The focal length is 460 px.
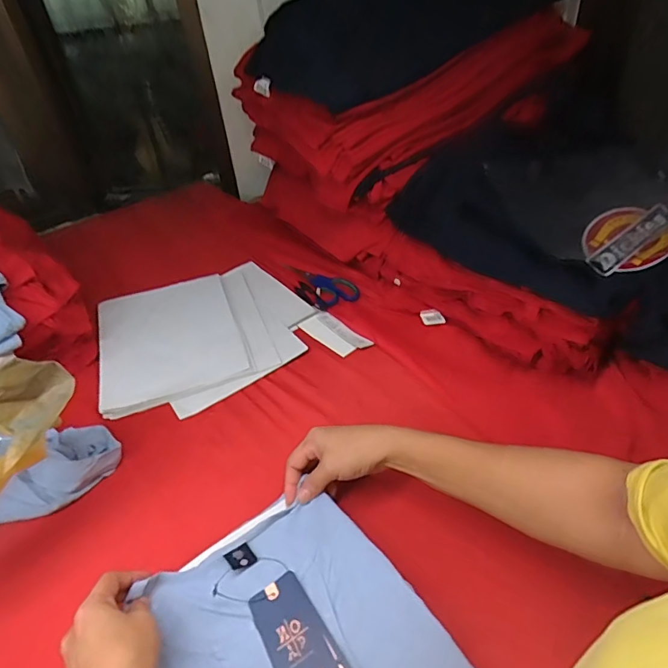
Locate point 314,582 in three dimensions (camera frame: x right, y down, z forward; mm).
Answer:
(-17, 220, 409)

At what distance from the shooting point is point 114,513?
20.45 inches

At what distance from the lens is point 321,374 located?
2.132 ft

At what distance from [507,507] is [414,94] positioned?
692mm

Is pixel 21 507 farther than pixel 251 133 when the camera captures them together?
No

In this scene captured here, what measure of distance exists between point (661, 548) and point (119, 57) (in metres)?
1.411

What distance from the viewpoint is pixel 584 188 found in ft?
2.417

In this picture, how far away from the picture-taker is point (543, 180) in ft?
2.413

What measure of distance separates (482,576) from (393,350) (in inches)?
12.24

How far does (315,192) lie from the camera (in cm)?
79.4

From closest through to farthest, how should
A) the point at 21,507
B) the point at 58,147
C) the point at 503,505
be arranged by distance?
the point at 503,505
the point at 21,507
the point at 58,147

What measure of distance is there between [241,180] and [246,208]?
0.705ft

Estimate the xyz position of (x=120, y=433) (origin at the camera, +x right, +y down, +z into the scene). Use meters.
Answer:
(-0.267, 0.124, 0.577)

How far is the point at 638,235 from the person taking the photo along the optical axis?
72.4cm

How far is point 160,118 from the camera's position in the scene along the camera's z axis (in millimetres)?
1303

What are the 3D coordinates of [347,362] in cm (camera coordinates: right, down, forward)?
(1.9, 4.1, 66.1)

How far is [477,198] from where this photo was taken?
0.753m

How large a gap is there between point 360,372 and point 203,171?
1032mm

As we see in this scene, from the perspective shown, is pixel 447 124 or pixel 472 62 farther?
pixel 447 124

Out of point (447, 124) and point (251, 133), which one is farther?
point (251, 133)

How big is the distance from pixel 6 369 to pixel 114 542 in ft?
0.719

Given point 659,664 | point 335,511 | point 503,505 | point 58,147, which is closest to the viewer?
point 659,664

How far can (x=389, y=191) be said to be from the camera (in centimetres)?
76.6
